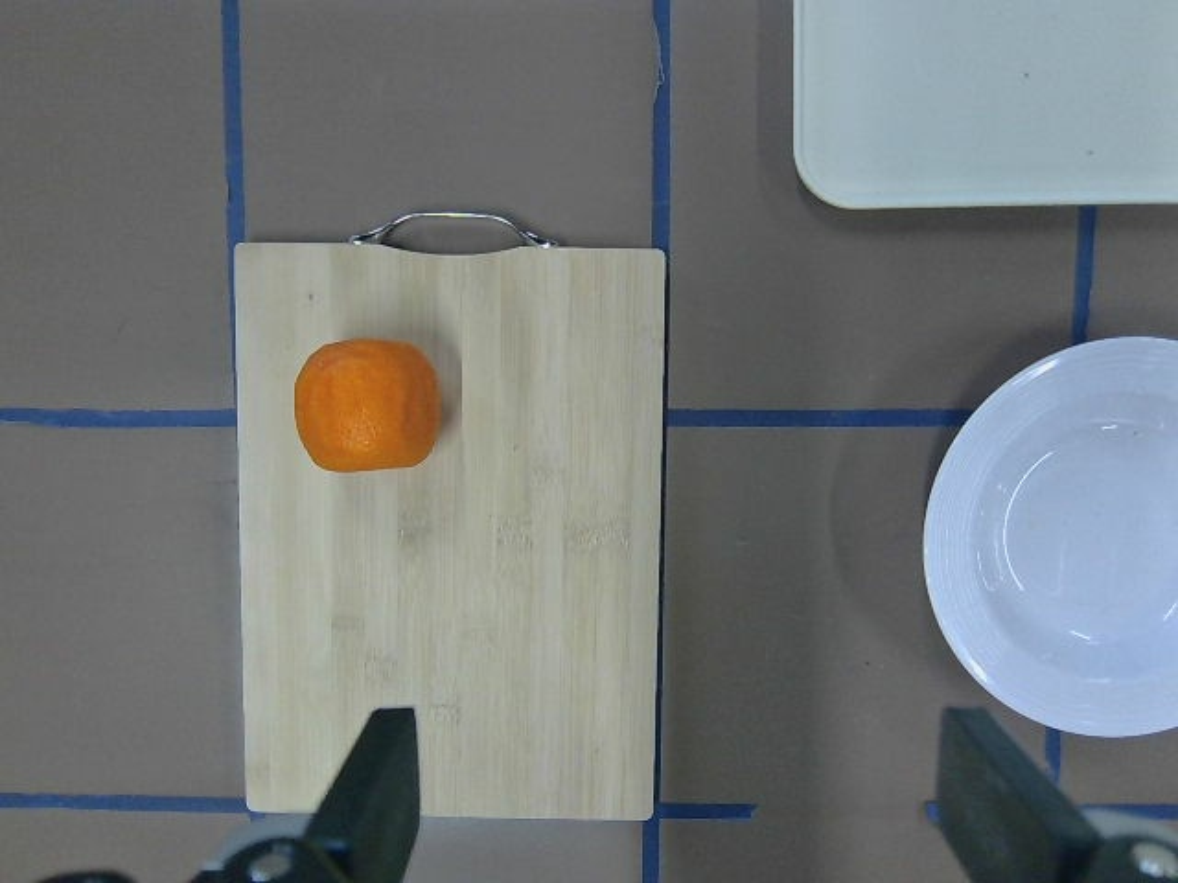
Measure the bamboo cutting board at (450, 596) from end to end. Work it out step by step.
True size: about 32.9 cm
Endpoints: (450, 256), (450, 815)
Apparent size = 815 - 256 = 559 px
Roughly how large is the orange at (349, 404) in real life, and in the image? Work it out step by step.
True size: about 7.1 cm
Endpoints: (294, 410), (439, 397)
Apparent size = sqrt((439 - 294)^2 + (410 - 397)^2) = 146 px
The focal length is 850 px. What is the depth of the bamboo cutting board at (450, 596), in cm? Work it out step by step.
Distance from the camera = focal length * true size / apparent size = 850 * 32.9 / 559 = 50.0 cm
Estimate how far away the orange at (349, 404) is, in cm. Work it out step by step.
Distance from the camera = focal length * true size / apparent size = 850 * 7.1 / 146 = 41.3 cm
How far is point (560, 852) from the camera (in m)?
0.523
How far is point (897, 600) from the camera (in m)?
0.507
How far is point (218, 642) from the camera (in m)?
0.512
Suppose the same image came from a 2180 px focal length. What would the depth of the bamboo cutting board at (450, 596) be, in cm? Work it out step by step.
Distance from the camera = focal length * true size / apparent size = 2180 * 32.9 / 559 = 128.3 cm
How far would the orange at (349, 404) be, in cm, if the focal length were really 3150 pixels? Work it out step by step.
Distance from the camera = focal length * true size / apparent size = 3150 * 7.1 / 146 = 153.2 cm
